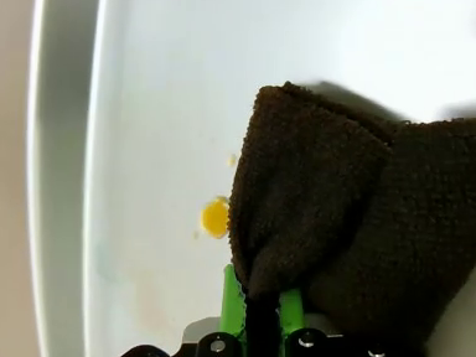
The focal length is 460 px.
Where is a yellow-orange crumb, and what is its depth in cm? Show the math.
Position in the image: (215, 215)
Endpoints: (215, 198), (215, 238)
Apparent span = 238 - 198 = 40 px
Physical span ≈ 1.7 cm
Depth = focal length * physical span / apparent span = 460 * 1.7 / 40 = 19.6 cm
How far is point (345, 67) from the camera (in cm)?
13.9
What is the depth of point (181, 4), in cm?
16.9
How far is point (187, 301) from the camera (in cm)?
19.9
